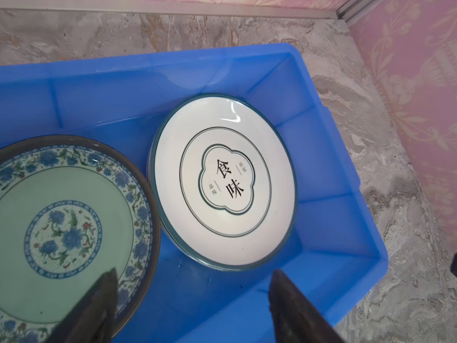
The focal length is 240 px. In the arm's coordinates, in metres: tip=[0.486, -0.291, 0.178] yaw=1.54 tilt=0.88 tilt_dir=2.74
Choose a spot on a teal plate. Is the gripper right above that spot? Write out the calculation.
Teal plate: at (47, 217)
Spot straight below the gripper: (131, 259)
Gap right in the image ≈ -0.067 m
Gap up in the image ≈ 0.031 m
Image right, in the arm's axes = (cos(yaw), sin(yaw)) = (cos(1.54), sin(1.54)) = (0.031, 1.000)
Image up, in the arm's axes = (-sin(yaw), cos(yaw)) = (-1.000, 0.031)
Move = gap right × image right + gap up × image up = -0.067 × (0.031, 1.000) + 0.031 × (-1.000, 0.031) = (-0.033, -0.066) m
Target = tip + move = (0.486, -0.291) + (-0.033, -0.066) = (0.453, -0.357) m
Length of the move = √((-0.033)² + (-0.066)²) = 0.074 m
Lined up (within 0.02 m)? 0.074 ≥ 0.02, so no
